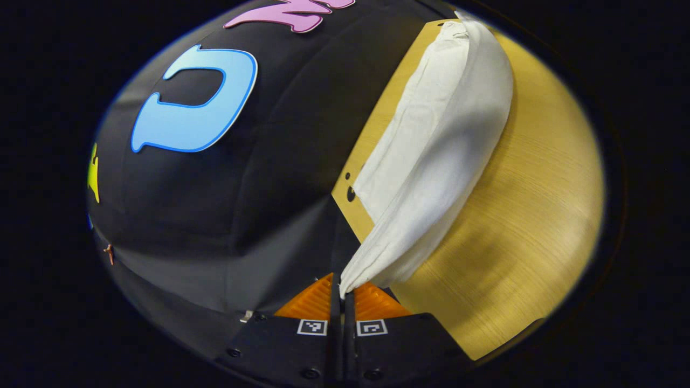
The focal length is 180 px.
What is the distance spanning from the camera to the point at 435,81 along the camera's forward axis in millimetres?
258

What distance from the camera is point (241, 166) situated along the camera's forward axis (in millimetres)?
339

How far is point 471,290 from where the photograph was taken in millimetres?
140

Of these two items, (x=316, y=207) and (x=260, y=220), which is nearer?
(x=260, y=220)

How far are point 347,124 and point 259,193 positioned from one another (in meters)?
0.318

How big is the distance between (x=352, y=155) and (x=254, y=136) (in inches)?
11.30

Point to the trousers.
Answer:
(431, 161)

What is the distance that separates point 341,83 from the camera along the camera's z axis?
1.159ft

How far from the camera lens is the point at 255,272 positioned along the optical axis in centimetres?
40.6

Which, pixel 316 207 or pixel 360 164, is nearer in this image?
pixel 360 164

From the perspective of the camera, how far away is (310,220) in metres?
0.517

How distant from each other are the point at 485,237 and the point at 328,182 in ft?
1.457

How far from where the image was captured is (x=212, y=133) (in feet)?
0.823

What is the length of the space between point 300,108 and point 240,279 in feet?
1.791

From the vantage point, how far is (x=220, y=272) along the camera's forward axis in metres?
0.357

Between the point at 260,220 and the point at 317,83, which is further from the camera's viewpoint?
the point at 260,220

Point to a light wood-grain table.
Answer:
(528,215)

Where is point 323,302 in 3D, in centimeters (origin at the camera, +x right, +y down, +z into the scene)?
(-1.3, 7.4, 8.7)

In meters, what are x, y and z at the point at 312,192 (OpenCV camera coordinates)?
(-0.095, -0.016, 0.505)
